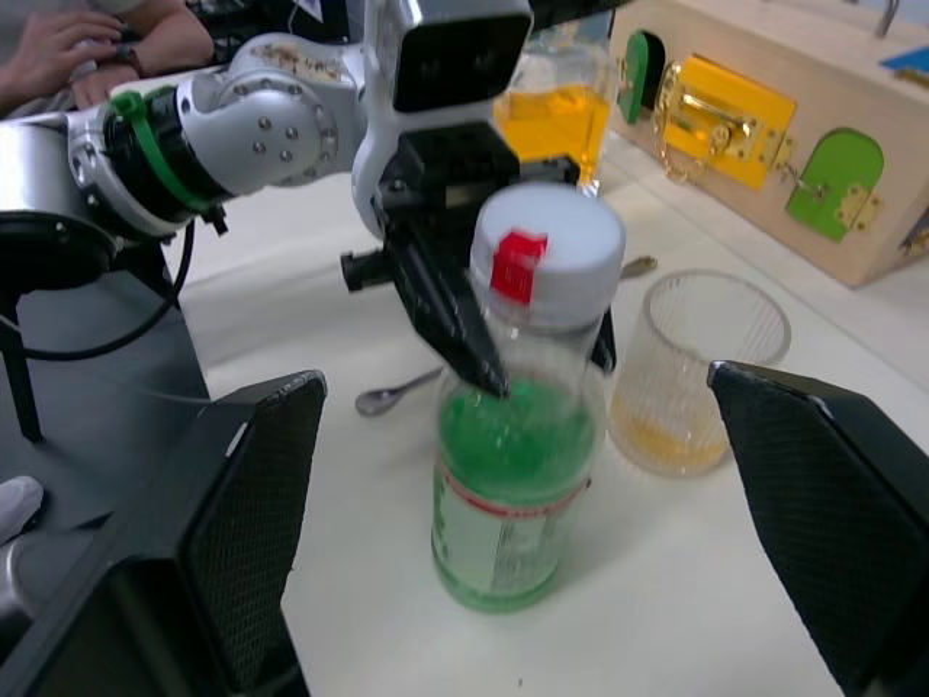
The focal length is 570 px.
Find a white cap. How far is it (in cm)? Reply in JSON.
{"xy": [575, 275], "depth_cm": 13.4}
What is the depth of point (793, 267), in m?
0.429
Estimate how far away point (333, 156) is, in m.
0.273
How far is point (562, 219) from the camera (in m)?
0.143
